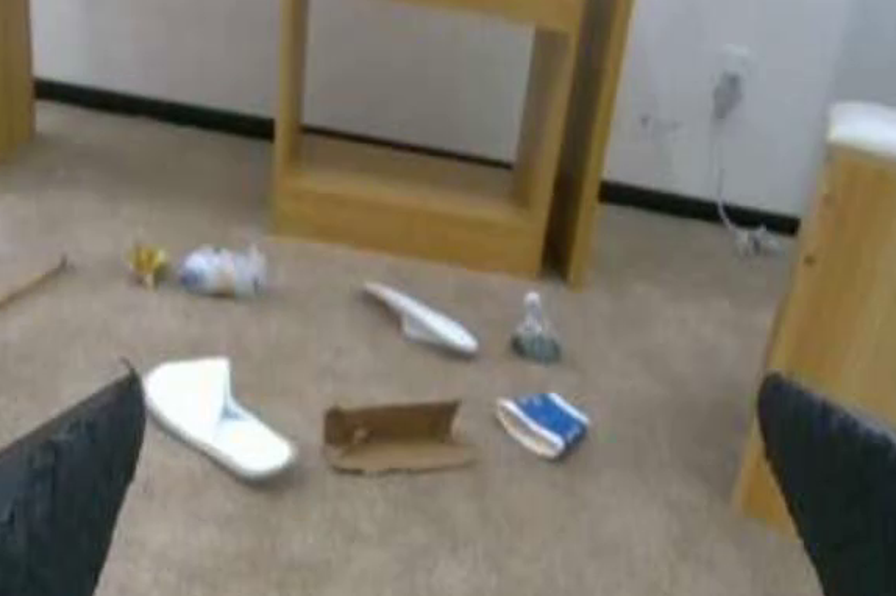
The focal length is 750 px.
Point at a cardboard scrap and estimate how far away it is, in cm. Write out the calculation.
Location: (373, 439)
Opposite edges: (323, 443), (453, 435)
Apparent span = √((453 - 323)² + (443 - 435)²) = 130 px
True span ≈ 19.2 cm
Depth = focal length · true span / apparent span = 750 · 19.2 / 130 = 110.8 cm
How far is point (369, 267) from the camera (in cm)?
154.2
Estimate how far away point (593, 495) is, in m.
1.041
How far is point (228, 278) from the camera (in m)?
1.313
